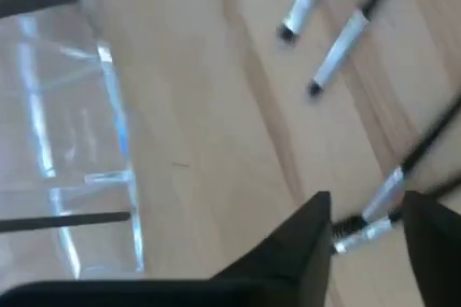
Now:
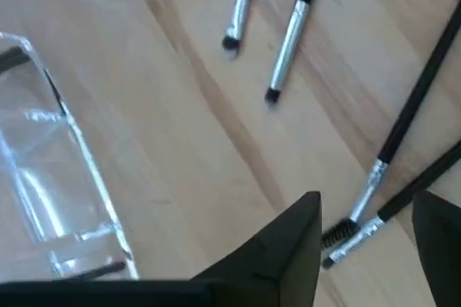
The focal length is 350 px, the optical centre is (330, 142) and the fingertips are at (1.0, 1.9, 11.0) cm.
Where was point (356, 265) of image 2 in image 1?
[356, 259]
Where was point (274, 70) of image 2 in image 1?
[320, 67]
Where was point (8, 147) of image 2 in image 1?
[33, 77]
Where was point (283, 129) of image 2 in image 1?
[317, 121]
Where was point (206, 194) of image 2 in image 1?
[227, 166]
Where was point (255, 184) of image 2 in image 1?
[278, 166]
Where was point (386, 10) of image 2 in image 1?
[433, 43]
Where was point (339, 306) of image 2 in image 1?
[333, 297]
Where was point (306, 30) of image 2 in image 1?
[360, 42]
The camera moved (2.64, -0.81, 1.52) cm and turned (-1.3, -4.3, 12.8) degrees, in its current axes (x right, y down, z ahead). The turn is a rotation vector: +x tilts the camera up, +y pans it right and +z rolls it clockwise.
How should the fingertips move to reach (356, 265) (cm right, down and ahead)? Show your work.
Same point in image 1: (356, 259)
Lens distortion: small
Without the rotation = (356, 259) rotated by (1.3, 4.3, -12.8) degrees = (407, 240)
Shift in x = 407 - 356 = 51 px
Pixels from centre = 407 - 330 = 77 px
Depth = (focal length × move right - pixels from centre × move ahead) / shift = (350 × 2.64 - 77 × 1.52) / 51 = (924 - 117.04) / 51 = 806.96 / 51 = 15.8 cm
Right of the camera = (x - centre x) × depth / focal length = (356 - 330) × 15.8 / 350 = 1.2 cm
Down from the camera = (y - centre y) × depth / focal length = (265 - 142) × 15.8 / 350 = 5.6 cm
Offset = (right, down, depth) - fingertips = (1.2, 5.6, 15.8) - (1.0, 1.9, 11.0) = (0.2, 3.7, 4.8) cm
Between the fingers? no
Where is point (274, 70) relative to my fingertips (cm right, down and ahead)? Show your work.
Same point in image 1: (320, 67)
Lens distortion: small
Without the rotation = (320, 67) rotated by (1.3, 4.3, -12.8) degrees = (329, 60)
Shift in x = 329 - 274 = 55 px
Pixels from centre = 329 - 330 = -1 px
Depth = (focal length × move right - pixels from centre × move ahead) / shift = (350 × 2.64 - (-1) × 1.52) / 55 = (924 - (-1.52)) / 55 = 925.52 / 55 = 16.8 cm
Right of the camera = (x - centre x) × depth / focal length = (274 - 330) × 16.8 / 350 = -2.7 cm
Down from the camera = (y - centre y) × depth / focal length = (70 - 142) × 16.8 / 350 = -3.5 cm
Offset = (right, down, depth) - fingertips = (-2.7, -3.5, 16.8) - (1.0, 1.9, 11.0) = (-3.7, -5.4, 5.8) cm
Between the fingers? no
